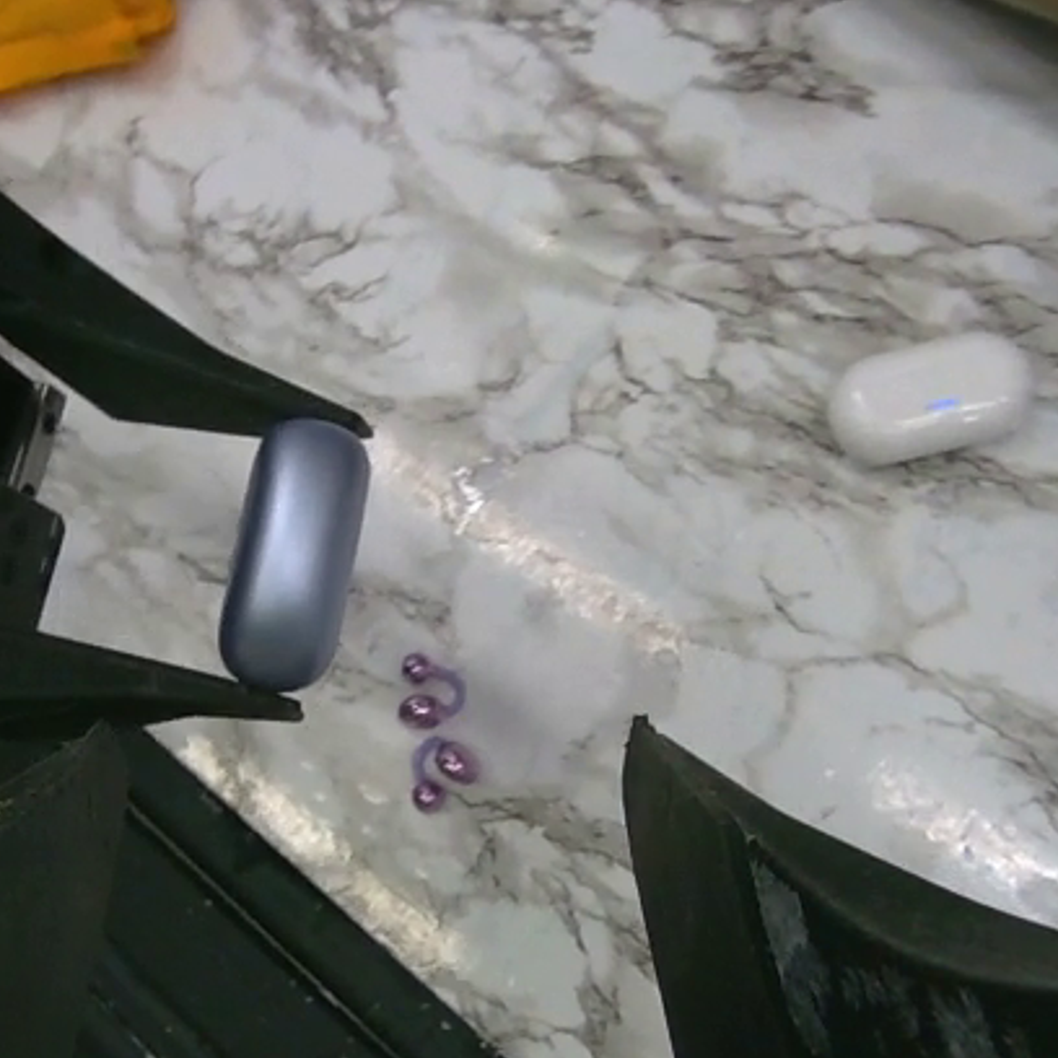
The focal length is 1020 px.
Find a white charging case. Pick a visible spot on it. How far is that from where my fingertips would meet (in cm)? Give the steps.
Where the fingertips would meet: at (369, 757), depth ~ 14.9 cm
White charging case: at (942, 395), depth ~ 34.8 cm
Ahead = object depth - fingertip depth = 34.8 - 14.9 = 19.9 cm
Right of the fingertips ~ 18.9 cm
Down from the fingertips ~ -9.8 cm
Straight-line distance = sqrt(ahead**2 + right**2 + down**2) = sqrt(19.9**2 + 18.9**2 + (-9.8)**2) = 29.1 cm
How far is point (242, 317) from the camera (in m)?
0.46
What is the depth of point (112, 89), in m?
0.51
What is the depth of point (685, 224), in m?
0.41
